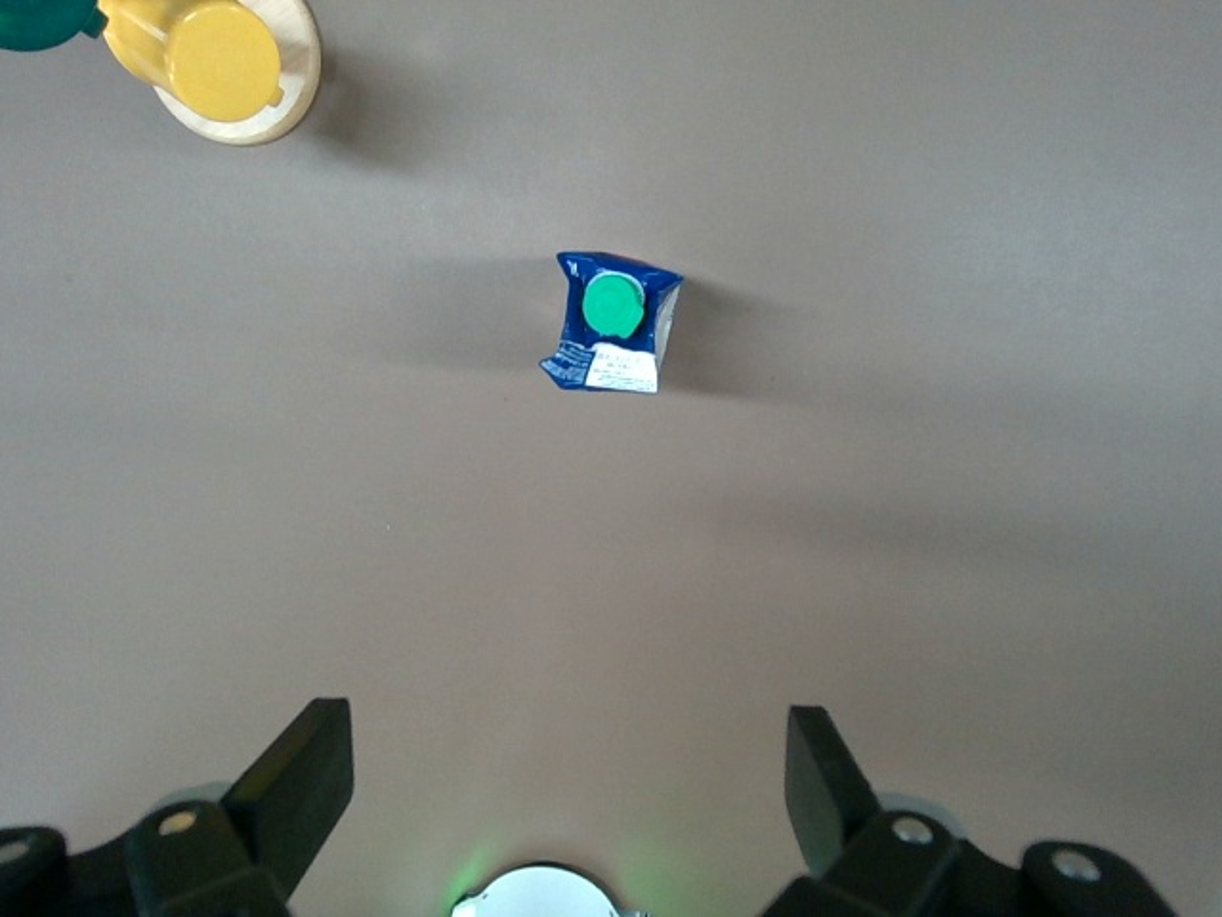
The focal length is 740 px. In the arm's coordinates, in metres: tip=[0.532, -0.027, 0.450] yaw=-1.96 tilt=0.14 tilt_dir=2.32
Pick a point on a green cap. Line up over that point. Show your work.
Green cap: at (613, 304)
Spot straight below the gripper: (635, 426)
Gap right in the image ≈ -0.003 m
Gap up in the image ≈ 0.097 m
Image right, in the arm's axes = (cos(yaw), sin(yaw)) = (cos(-1.96), sin(-1.96)) = (-0.379, -0.925)
Image up, in the arm's axes = (-sin(yaw), cos(yaw)) = (0.925, -0.379)
Move = gap right × image right + gap up × image up = -0.003 × (-0.379, -0.925) + 0.097 × (0.925, -0.379) = (0.091, -0.034) m
Goal = tip + move = (0.532, -0.027) + (0.091, -0.034) = (0.623, -0.061) m
Distance to move = √(0.091² + (-0.034)²) = 0.097 m
Lined up before moving (within 0.02 m)? 0.097 ≥ 0.02, so no
